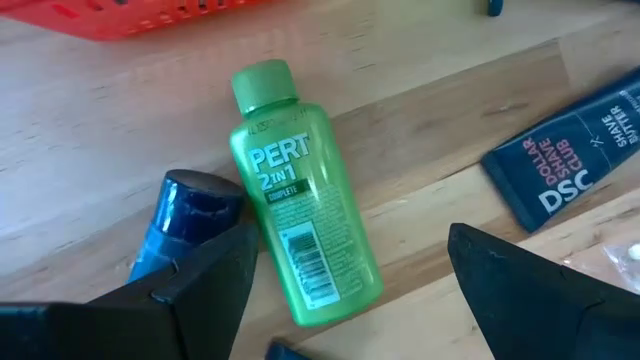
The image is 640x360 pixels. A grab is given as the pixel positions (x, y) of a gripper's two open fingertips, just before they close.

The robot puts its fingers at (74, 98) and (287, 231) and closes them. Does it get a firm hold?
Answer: No

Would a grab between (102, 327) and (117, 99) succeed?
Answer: No

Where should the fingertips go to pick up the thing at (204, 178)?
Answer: [[161, 154], [382, 223]]

